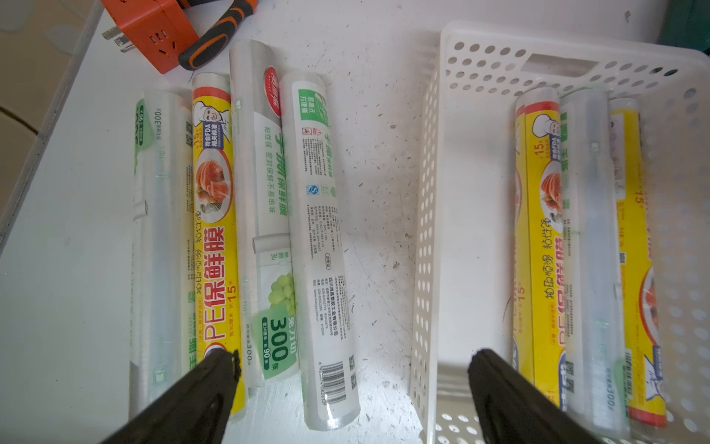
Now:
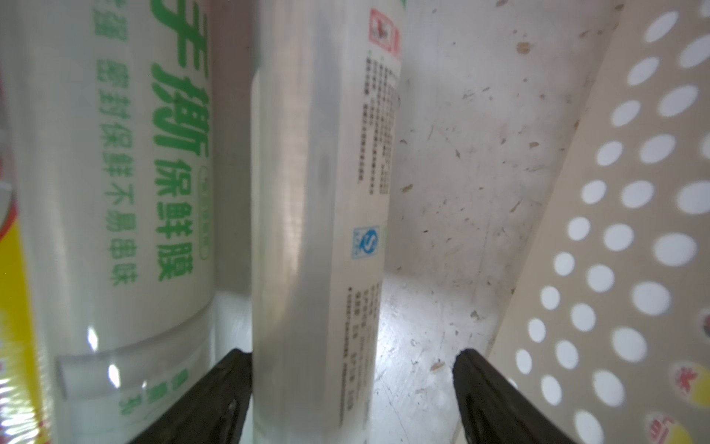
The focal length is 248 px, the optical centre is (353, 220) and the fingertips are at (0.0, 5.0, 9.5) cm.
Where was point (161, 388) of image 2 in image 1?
[281, 254]
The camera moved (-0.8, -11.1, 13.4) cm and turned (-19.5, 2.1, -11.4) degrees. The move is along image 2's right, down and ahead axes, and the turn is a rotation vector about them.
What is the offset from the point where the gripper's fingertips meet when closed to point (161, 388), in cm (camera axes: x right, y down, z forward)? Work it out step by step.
Match in image 1: (281, 254)
Lens distortion: small
With the camera's turn undone = (281, 254) rotated by (19.5, -2.1, 11.4) degrees = (272, 153)
Disparity in y = 153 − 388 = -235 px
Pixels from centre = 153 − 220 = -67 px
Depth = (focal length × move down − pixels from centre × move ahead) / disparity = (248 × (-11.1) − (-67) × 13.4) / (-235) = (-2752.8 − (-897.8)) / (-235) = -1855 / (-235) = 7.9 cm
Right of the camera ≈ -6.1 cm
Down from the camera ≈ 5.0 cm
Offset = (right, down, depth) − fingertips = (-6.1, 5.0, 7.9) − (0.0, 5.0, 9.5) = (-6.1, 0.0, -1.6) cm
Between the fingers? no
